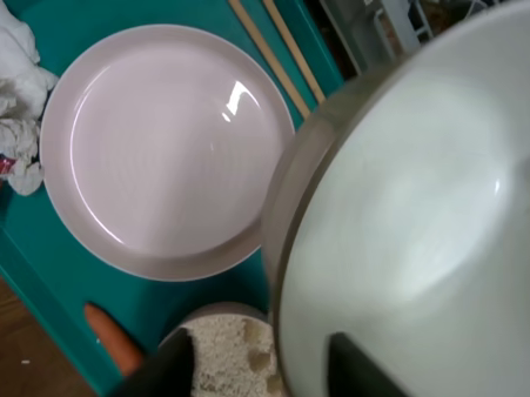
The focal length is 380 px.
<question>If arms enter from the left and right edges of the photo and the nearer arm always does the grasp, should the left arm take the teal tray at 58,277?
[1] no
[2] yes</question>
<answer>2</answer>
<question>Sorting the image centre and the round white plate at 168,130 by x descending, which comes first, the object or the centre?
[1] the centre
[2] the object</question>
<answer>1</answer>
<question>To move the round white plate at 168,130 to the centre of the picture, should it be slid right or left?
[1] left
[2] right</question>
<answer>2</answer>
